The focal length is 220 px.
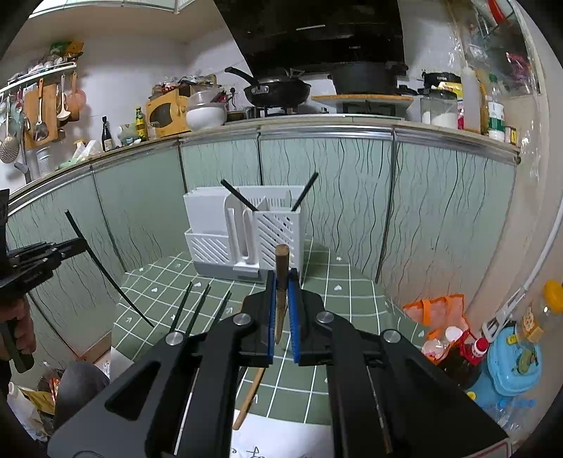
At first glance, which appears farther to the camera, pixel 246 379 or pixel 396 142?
pixel 396 142

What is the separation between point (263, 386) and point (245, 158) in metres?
0.716

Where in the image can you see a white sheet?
[281,437]

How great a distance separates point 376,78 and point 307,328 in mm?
881

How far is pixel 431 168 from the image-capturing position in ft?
1.568

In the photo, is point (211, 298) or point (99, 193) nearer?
point (211, 298)

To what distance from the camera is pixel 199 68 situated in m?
1.278

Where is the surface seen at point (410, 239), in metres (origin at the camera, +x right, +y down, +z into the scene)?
(0.409, 0.044, 0.588)

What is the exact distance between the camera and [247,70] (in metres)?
1.157

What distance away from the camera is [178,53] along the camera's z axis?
1.188 meters

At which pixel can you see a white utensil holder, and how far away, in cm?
[242, 233], 39.7 cm

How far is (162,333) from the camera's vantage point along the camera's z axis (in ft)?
1.024

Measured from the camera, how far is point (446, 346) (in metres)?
0.409

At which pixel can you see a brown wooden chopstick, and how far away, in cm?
(280, 282), 11.5 cm

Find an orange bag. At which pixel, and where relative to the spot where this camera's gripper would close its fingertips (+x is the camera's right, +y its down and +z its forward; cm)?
[436, 313], offset (49.1, 24.1, 37.5)

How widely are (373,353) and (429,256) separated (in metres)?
0.683

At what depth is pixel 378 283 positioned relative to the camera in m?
0.705

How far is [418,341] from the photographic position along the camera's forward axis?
11.90 inches

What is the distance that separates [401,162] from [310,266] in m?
0.382

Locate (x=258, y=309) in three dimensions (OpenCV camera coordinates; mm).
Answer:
(-9, 37, 89)

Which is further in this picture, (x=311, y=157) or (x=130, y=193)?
(x=130, y=193)
